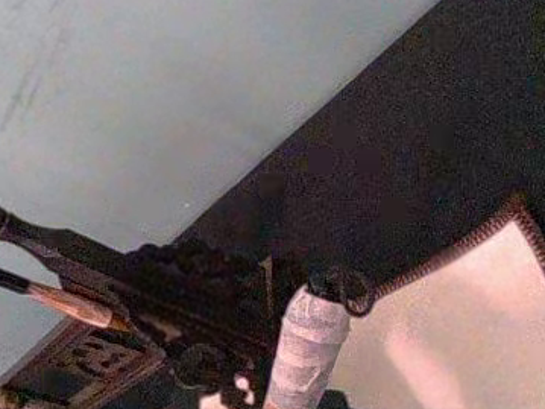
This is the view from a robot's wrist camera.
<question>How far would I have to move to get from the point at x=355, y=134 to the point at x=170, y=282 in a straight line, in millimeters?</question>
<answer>145 mm</answer>
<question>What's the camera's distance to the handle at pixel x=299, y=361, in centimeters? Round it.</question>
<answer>15 cm</answer>
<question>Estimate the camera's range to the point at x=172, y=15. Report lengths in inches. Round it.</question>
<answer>14 in</answer>
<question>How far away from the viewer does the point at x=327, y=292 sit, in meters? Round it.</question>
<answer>0.14 m</answer>
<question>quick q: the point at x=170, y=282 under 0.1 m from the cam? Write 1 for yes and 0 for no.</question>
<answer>0</answer>
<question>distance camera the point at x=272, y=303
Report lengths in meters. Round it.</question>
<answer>0.31 m</answer>
